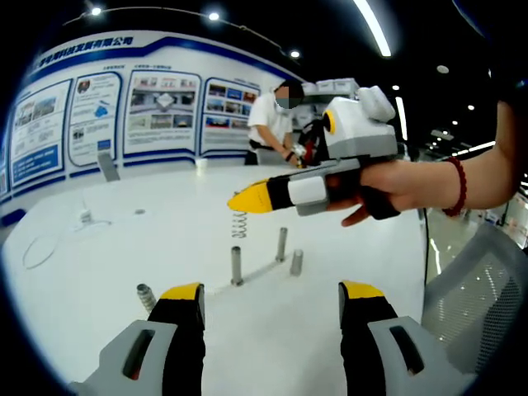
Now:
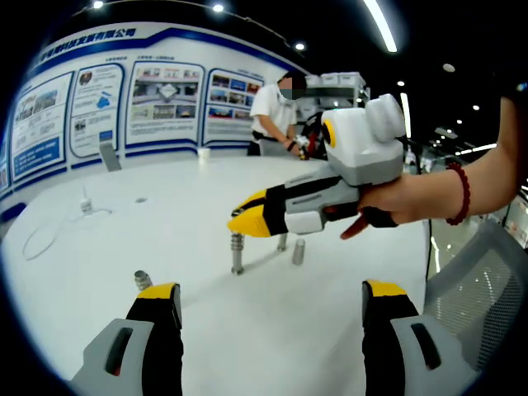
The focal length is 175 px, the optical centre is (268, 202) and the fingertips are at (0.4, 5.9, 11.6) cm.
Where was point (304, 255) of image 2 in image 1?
[302, 265]
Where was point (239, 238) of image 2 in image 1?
[238, 250]
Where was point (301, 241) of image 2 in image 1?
[299, 251]
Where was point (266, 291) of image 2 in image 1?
[265, 302]
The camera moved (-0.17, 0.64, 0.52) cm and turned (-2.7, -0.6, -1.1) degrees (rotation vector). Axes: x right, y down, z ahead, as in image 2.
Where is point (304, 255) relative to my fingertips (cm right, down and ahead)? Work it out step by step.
Same point in image 1: (302, 265)
Lens distortion: small
Without the rotation = (302, 265) rotated by (2.7, 0.6, 1.1) degrees = (302, 257)
Shift in x = 302 - 304 = -2 px, too small to triangulate
Estimated depth ≈ 26.6 cm
Right of the camera ≈ 5.7 cm
Down from the camera ≈ 8.4 cm
Offset = (right, down, depth) - fingertips = (5.7, 8.4, 26.6) - (0.4, 5.9, 11.6) = (5.3, 2.5, 15.0) cm
Between the fingers? no
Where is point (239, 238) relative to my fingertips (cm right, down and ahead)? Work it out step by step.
Same point in image 1: (238, 250)
Lens distortion: small
Without the rotation = (238, 250) rotated by (2.7, 0.6, 1.1) degrees = (239, 241)
Shift in y = 241 - 238 = 3 px, too small to triangulate
Estimated depth ≈ 19.8 cm
Right of the camera = (x - centre x) · depth / focal length = (239 - 268) · 19.8 / 175 = -3.3 cm
Down from the camera = (y - centre y) · depth / focal length = (238 - 202) · 19.8 / 175 = 4.1 cm
Offset = (right, down, depth) - fingertips = (-3.3, 4.1, 19.8) - (0.4, 5.9, 11.6) = (-3.7, -1.8, 8.2) cm
Between the fingers? no
